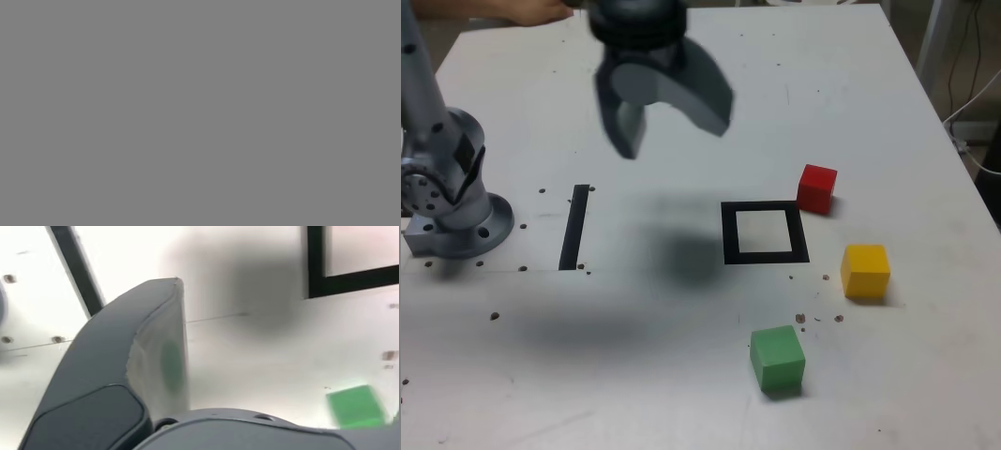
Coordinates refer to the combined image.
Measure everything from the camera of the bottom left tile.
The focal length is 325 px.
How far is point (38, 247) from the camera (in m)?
0.26
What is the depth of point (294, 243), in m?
0.25
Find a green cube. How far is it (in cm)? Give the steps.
Pixel: (354, 405)
Edges: (331, 415), (380, 403)
Span in the image = √((380 − 331)² + (415 − 403)²) = 50 px
True span ≈ 4.6 cm
Depth = focal length × true span / span in the image = 325 × 4.6 / 50 = 29.9 cm
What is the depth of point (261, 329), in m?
0.29
